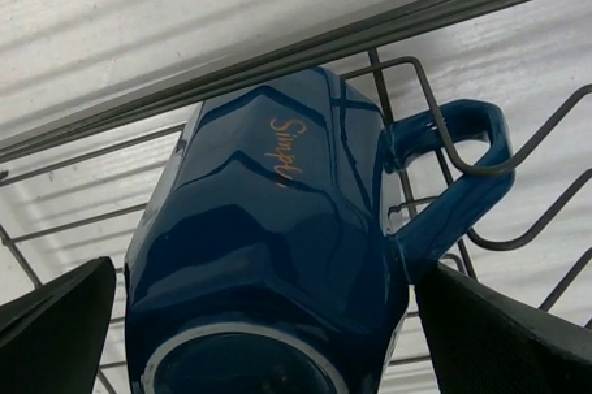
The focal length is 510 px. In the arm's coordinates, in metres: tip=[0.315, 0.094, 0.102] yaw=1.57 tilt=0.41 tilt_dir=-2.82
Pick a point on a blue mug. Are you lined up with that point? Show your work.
Blue mug: pixel (268, 254)
Where the gripper would land: (260, 258)
Error right in the picture: about 0.008 m
Error up in the picture: about 0.027 m
Picture right, in the arm's axes = (cos(yaw), sin(yaw)) = (cos(1.57), sin(1.57)) = (0.001, 1.000)
Picture up, in the arm's axes = (-sin(yaw), cos(yaw)) = (-1.000, 0.001)
Move = error right * picture right + error up * picture up = 0.008 * (0.001, 1.000) + 0.027 * (-1.000, 0.001) = (-0.027, 0.008) m
New position = tip + move = (0.315, 0.094) + (-0.027, 0.008) = (0.288, 0.102) m
Distance to move = sqrt((-0.027)^2 + 0.008^2) = 0.028 m
Lined up (within 0.02 m)? 0.028 >= 0.02, so no
